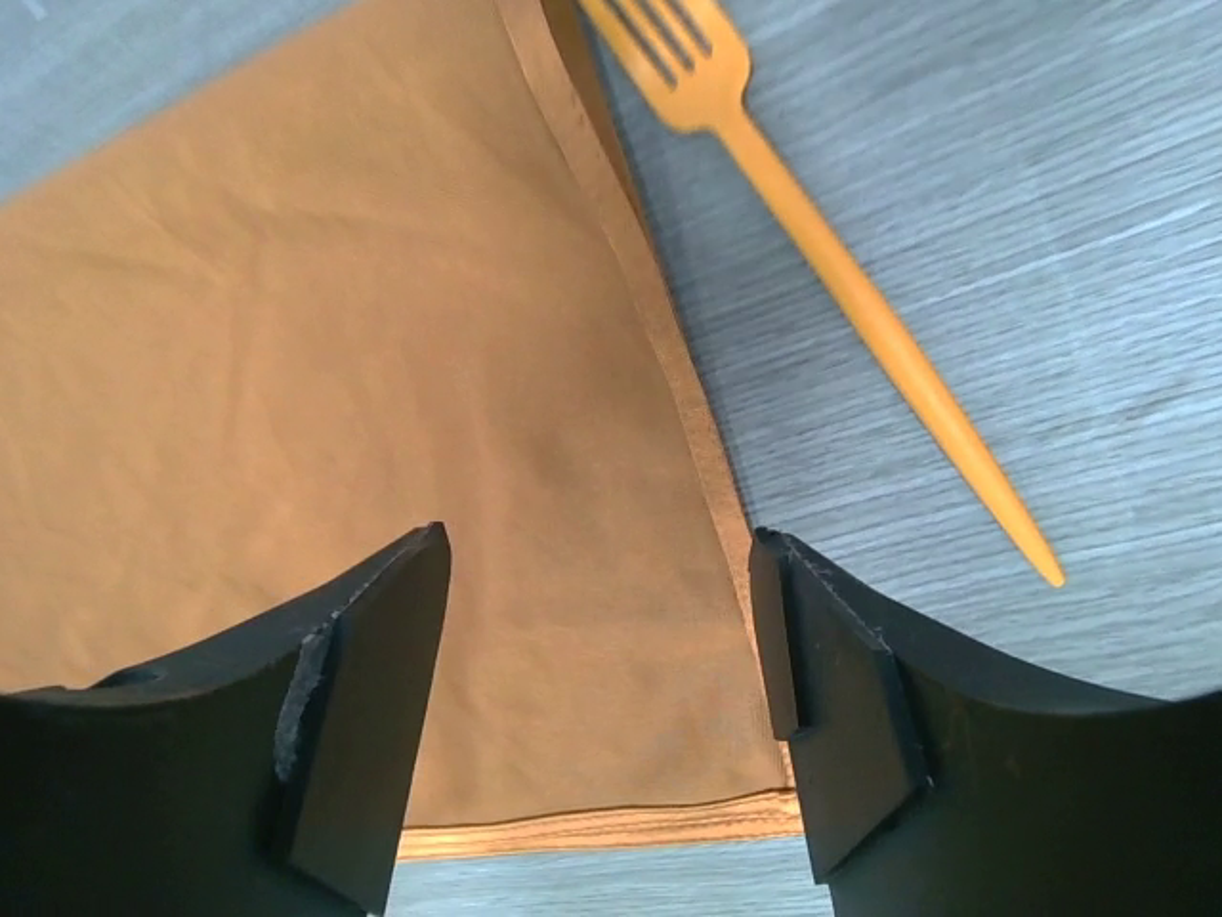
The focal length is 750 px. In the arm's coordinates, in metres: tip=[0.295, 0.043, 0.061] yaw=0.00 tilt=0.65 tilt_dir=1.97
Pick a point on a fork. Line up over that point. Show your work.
Fork: pixel (680, 48)
Going straight down, the gripper lands at: (656, 477)
Error right in the image ≈ 0.005 m
Error up in the image ≈ 0.099 m
Image right, in the arm's axes = (cos(yaw), sin(yaw)) = (cos(0.00), sin(0.00)) = (1.000, 0.000)
Image up, in the arm's axes = (-sin(yaw), cos(yaw)) = (0.000, 1.000)
Move = error right * image right + error up * image up = 0.005 * (1.000, 0.000) + 0.099 * (0.000, 1.000) = (0.005, 0.099) m
Target = tip + move = (0.295, 0.043) + (0.005, 0.099) = (0.300, 0.142) m
Distance to move = sqrt(0.005^2 + 0.099^2) = 0.099 m
Lined up before the move (within 0.02 m)? 0.099 >= 0.02, so no
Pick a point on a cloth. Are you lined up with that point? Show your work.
Cloth: pixel (346, 304)
Going straight down, the gripper lands at: (656, 477)
Error right in the image ≈ -0.086 m
Error up in the image ≈ 0.042 m
Image right, in the arm's axes = (cos(yaw), sin(yaw)) = (cos(0.00), sin(0.00)) = (1.000, 0.000)
Image up, in the arm's axes = (-sin(yaw), cos(yaw)) = (0.000, 1.000)
Move = error right * image right + error up * image up = -0.086 * (1.000, 0.000) + 0.042 * (0.000, 1.000) = (-0.086, 0.042) m
Target = tip + move = (0.295, 0.043) + (-0.086, 0.042) = (0.209, 0.085) m
Distance to move = sqrt((-0.086)^2 + 0.042^2) = 0.096 m
Lined up (within 0.02 m)? 0.096 >= 0.02, so no
